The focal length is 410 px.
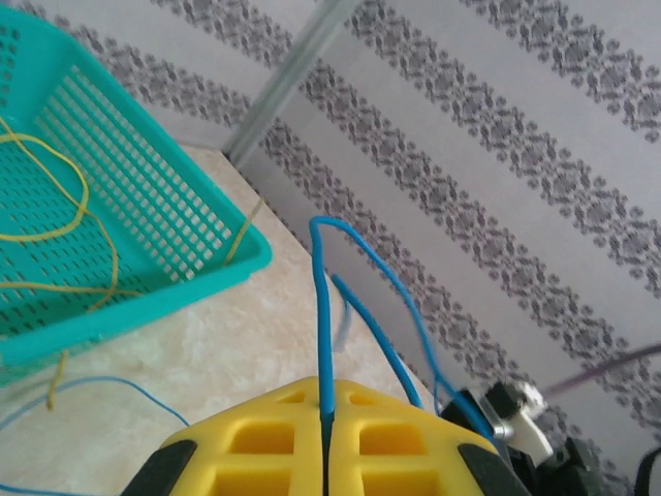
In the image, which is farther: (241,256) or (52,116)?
(52,116)

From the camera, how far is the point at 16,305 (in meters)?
0.285

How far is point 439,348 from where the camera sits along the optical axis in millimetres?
666

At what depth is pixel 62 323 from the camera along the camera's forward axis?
18.7cm

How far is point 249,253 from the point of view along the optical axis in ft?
1.201

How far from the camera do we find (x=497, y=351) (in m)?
0.625

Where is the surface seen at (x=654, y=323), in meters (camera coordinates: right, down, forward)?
(0.439, 0.096, 0.533)

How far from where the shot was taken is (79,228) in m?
0.376

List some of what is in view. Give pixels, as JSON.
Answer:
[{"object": "blue cable", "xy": [321, 310]}]

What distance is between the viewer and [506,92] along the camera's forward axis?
1.955 ft

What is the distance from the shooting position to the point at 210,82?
662 millimetres

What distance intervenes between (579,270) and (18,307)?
0.644 metres

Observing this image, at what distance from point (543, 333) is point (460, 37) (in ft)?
1.522

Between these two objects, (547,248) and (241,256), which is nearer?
(241,256)

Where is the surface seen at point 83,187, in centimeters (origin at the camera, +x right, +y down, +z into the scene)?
(-24.3, -6.5, 40.8)

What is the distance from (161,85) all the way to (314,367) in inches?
18.37

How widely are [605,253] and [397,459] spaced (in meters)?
0.620

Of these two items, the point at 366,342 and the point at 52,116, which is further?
the point at 366,342
